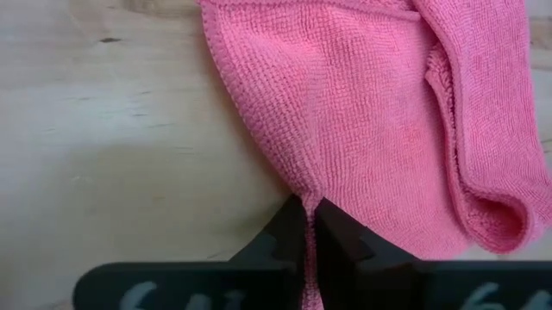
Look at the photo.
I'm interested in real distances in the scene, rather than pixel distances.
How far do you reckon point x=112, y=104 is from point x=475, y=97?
About 6.7 inches
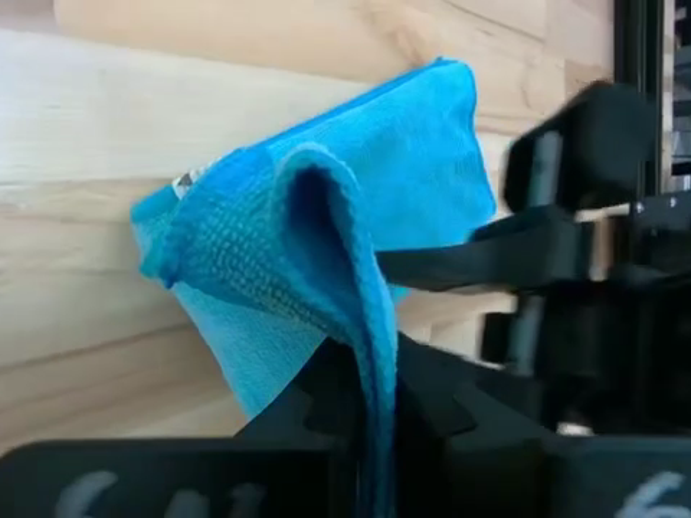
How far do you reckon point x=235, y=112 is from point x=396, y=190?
About 3.5 inches
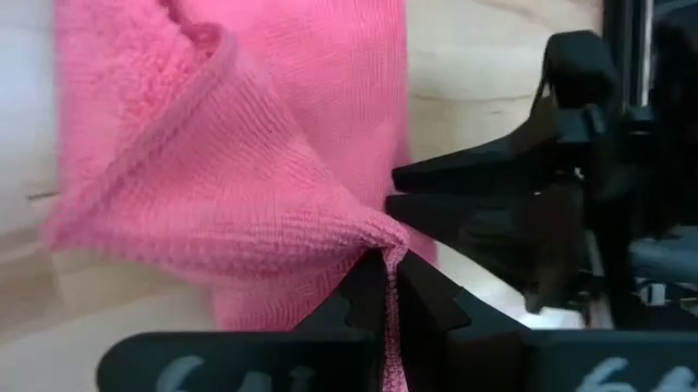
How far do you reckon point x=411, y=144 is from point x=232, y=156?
About 4.4 inches
